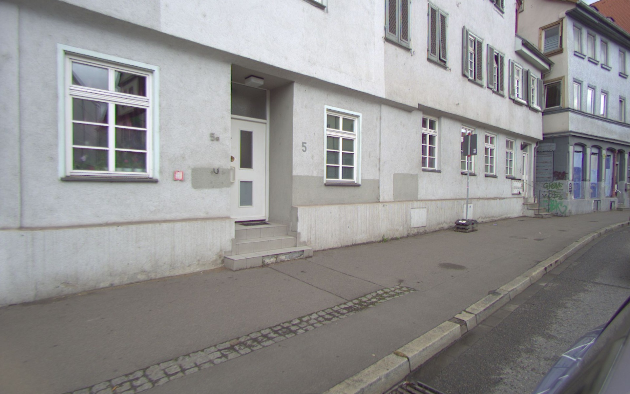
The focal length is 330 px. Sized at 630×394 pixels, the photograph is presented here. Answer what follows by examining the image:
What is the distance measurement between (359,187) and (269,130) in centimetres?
249

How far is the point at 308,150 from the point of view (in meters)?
6.88

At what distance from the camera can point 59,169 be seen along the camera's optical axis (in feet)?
13.9

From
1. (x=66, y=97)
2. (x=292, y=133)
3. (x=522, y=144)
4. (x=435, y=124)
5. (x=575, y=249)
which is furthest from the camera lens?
(x=522, y=144)

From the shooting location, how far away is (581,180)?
16375 mm

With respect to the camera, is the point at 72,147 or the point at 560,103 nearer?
the point at 72,147

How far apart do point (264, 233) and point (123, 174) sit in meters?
2.64

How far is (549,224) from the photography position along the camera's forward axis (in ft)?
38.3

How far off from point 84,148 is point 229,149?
6.91ft

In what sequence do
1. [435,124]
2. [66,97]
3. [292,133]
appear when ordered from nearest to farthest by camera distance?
[66,97], [292,133], [435,124]

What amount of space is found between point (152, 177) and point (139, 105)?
1058 millimetres

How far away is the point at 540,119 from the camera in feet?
50.8

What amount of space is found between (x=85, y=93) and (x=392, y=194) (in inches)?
270

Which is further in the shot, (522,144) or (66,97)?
(522,144)

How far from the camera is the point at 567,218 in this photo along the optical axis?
1357cm

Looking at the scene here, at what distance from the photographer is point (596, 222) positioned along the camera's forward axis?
12524 mm

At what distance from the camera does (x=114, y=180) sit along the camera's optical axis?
465 centimetres

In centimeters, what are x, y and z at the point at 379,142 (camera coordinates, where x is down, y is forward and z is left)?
(-125, 831, -174)

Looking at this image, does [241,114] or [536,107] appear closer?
[241,114]

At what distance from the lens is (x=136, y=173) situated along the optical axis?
16.0 ft

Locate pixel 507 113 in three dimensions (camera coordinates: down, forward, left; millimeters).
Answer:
(-3056, 12939, -7804)

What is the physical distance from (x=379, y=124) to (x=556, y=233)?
20.6 feet

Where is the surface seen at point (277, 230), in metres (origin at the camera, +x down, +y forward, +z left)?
(0.71, 6.52, 0.67)
